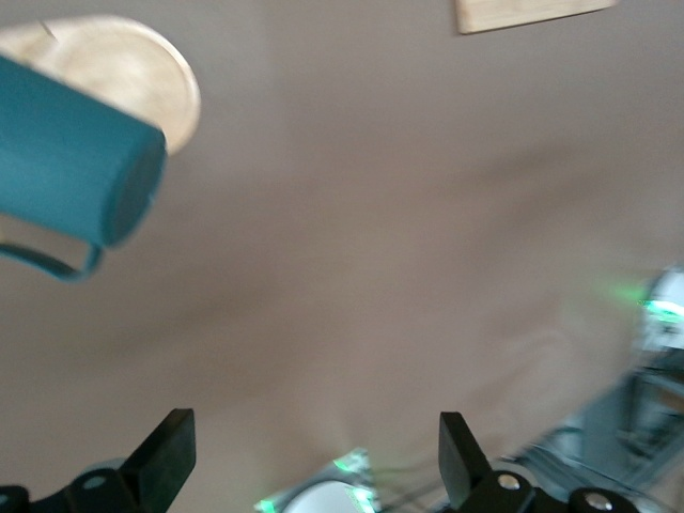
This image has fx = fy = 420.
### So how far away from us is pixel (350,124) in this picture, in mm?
553 mm

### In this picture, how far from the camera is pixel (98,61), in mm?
406 mm

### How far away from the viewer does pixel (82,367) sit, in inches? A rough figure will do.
19 in

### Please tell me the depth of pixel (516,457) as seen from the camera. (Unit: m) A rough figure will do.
0.97 m

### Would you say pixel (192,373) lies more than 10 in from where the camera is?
yes

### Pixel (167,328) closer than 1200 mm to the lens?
yes

